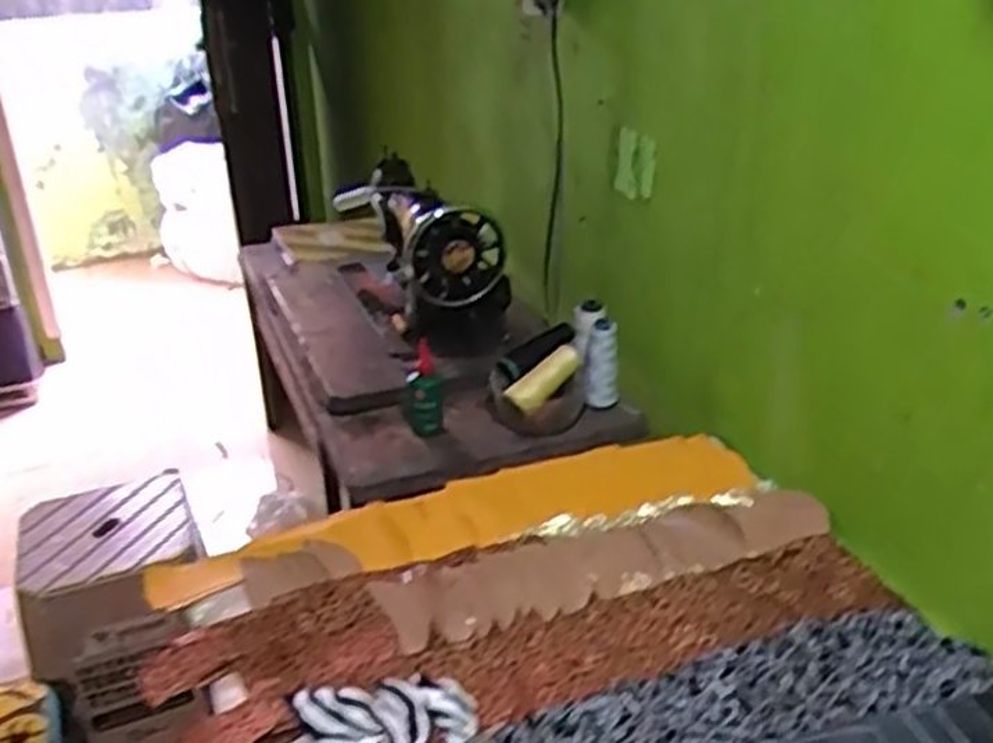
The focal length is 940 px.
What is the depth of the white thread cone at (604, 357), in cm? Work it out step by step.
Opposite edges: (600, 318), (602, 409)
Actual size ≈ 11.8 cm
Size in pixels = √((602 - 600)² + (409 - 318)²) = 91 px
Distance from the camera = focal length · actual size / size in pixels = 940 · 11.8 / 91 = 121.9 cm
